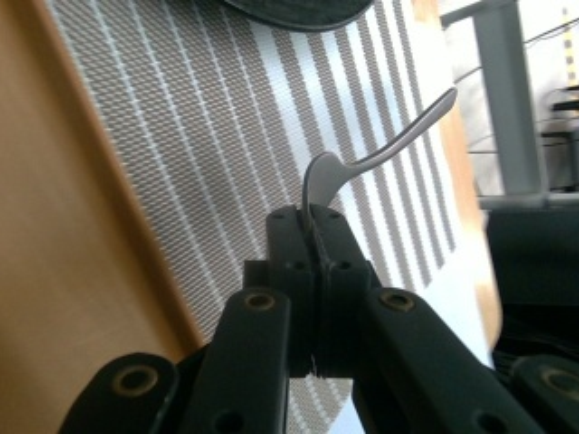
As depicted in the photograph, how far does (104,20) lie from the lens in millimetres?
113

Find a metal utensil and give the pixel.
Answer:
[382, 156]

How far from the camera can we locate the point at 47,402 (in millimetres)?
103

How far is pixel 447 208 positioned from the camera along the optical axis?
30.2cm

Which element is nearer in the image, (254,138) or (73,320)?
(73,320)

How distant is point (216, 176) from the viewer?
14.6cm

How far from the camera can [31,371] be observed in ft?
0.328

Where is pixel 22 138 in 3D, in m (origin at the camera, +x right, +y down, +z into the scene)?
(-0.069, -0.020, 0.097)

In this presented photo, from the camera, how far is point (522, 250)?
1294 millimetres

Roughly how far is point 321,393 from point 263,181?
10.9cm

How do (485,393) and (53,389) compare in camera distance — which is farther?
(53,389)

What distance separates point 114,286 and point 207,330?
0.042m

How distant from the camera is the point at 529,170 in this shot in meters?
1.191

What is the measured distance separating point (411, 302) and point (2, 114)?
0.105m

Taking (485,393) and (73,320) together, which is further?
(73,320)

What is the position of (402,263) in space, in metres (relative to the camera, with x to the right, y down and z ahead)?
(0.071, 0.029, 0.252)

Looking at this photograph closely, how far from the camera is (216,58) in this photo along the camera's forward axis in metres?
0.143

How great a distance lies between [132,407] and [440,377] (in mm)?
42
